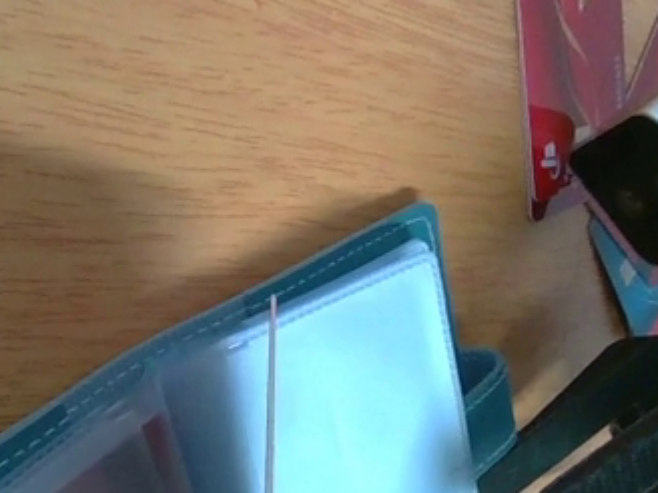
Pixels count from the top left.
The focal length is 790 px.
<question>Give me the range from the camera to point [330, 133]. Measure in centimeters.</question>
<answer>It's 16.5 centimeters away.</answer>
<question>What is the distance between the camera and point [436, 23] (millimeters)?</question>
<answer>It's about 188 millimeters away.</answer>
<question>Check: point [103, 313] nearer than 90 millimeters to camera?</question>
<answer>no</answer>
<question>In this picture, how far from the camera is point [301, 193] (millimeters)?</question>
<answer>Approximately 160 millimeters.</answer>
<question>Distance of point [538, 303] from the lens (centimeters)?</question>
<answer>23.1 centimeters.</answer>
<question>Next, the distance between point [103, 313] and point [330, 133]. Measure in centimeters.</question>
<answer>roughly 6.3 centimeters</answer>
